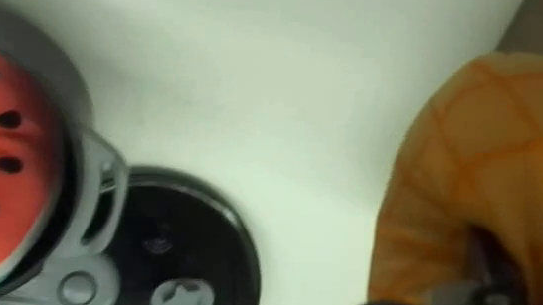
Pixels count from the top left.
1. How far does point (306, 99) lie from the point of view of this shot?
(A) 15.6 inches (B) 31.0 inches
(A)
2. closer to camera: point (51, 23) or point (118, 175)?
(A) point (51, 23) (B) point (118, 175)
(B)
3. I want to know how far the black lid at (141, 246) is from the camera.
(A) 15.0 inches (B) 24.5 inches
(A)
